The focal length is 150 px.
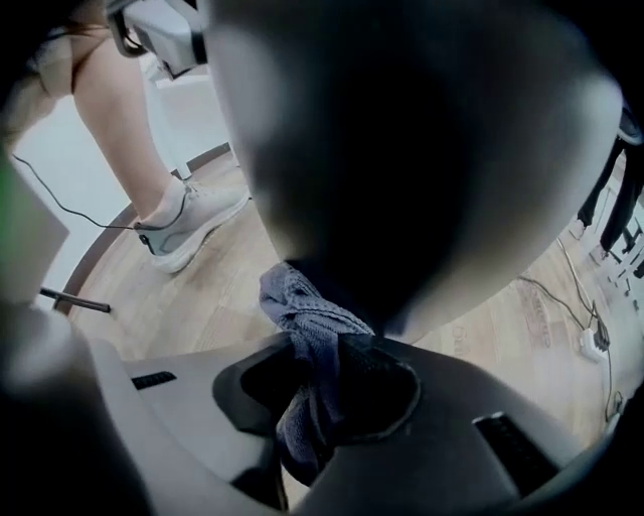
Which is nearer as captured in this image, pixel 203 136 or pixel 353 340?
pixel 353 340

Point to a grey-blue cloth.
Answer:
[302,312]

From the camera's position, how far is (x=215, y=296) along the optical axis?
207 millimetres

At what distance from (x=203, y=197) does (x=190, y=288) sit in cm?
18.4

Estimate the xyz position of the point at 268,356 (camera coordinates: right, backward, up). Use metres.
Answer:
(-0.025, -0.064, -0.049)

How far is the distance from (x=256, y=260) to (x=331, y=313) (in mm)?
198

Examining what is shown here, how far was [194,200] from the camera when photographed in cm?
23.4

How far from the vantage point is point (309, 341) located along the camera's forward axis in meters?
0.089

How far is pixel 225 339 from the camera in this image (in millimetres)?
168

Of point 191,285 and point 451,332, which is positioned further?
point 191,285

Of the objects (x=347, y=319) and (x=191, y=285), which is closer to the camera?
(x=347, y=319)

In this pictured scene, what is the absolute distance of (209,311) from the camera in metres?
0.191

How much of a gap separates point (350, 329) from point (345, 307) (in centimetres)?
1.5

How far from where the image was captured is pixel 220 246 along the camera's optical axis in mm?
280

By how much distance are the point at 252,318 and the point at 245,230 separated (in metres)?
0.198

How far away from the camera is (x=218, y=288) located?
217 mm

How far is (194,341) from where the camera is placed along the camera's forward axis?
0.164 metres

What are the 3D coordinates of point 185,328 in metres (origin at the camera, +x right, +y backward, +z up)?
(-0.206, -0.173, -0.112)
